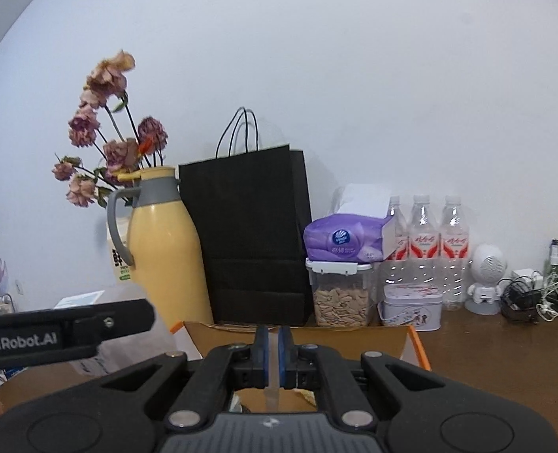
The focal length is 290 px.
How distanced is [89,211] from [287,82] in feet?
2.422

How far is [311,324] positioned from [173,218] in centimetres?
31.3

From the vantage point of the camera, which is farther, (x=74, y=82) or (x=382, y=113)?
(x=74, y=82)

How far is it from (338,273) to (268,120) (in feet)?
1.195

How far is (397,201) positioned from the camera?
0.533 metres

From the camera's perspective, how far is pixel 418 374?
0.069 m

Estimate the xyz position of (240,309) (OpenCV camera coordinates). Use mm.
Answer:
(-77, 166, 568)

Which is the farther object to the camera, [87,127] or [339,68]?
[339,68]

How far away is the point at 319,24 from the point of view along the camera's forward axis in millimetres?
550

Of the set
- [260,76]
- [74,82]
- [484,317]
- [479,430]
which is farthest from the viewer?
[74,82]

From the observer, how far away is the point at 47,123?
34.52 inches

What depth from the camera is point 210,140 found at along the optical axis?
0.667 m

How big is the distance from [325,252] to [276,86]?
385 millimetres

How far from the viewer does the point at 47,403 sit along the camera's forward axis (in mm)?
44

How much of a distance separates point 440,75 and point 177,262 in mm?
634

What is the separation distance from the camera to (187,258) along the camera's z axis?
0.476m

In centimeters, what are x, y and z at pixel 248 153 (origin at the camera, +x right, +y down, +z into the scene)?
(-5.5, -13.4, 52.8)

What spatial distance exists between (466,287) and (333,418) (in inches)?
23.34

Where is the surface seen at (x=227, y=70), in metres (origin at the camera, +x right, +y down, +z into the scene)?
(-0.121, -0.380, 0.630)

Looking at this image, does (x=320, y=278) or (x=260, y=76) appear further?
(x=260, y=76)

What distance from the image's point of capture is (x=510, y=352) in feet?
1.048

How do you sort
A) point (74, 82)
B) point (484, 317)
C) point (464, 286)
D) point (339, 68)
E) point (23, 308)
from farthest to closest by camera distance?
point (23, 308), point (74, 82), point (339, 68), point (464, 286), point (484, 317)

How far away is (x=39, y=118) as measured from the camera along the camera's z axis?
898 mm
